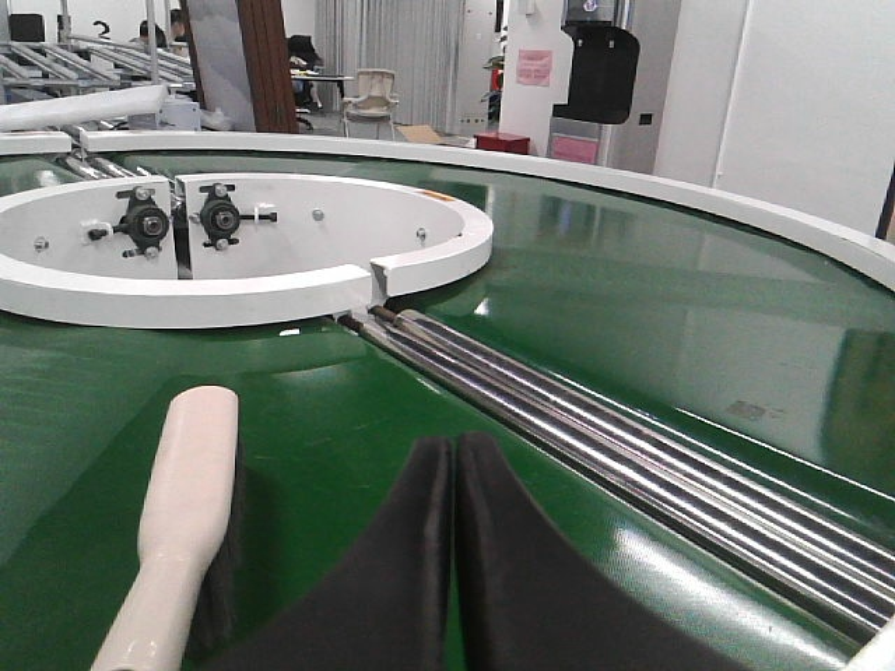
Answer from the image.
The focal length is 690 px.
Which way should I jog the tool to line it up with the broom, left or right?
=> Left
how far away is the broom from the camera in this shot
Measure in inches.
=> 11.5 inches
